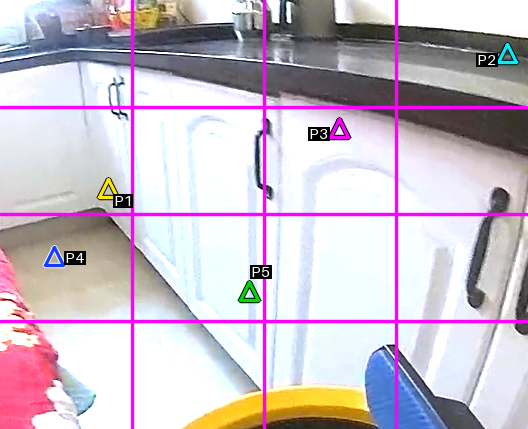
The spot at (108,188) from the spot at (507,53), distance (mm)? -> The distance separating the spot at (108,188) and the spot at (507,53) is roughly 1374 mm.
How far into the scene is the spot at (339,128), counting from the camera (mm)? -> The camera sees the spot at (339,128) at a depth of 598 mm.
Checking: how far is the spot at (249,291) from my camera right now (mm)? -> The spot at (249,291) is at a depth of 920 mm.
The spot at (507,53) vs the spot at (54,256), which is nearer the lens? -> The nearer to the camera, of the spot at (507,53) and the spot at (54,256), is the spot at (507,53).
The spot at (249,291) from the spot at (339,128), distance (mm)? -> The Euclidean distance from the spot at (249,291) to the spot at (339,128) measures 428 mm.
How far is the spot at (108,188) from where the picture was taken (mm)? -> The spot at (108,188) is at a depth of 1696 mm.
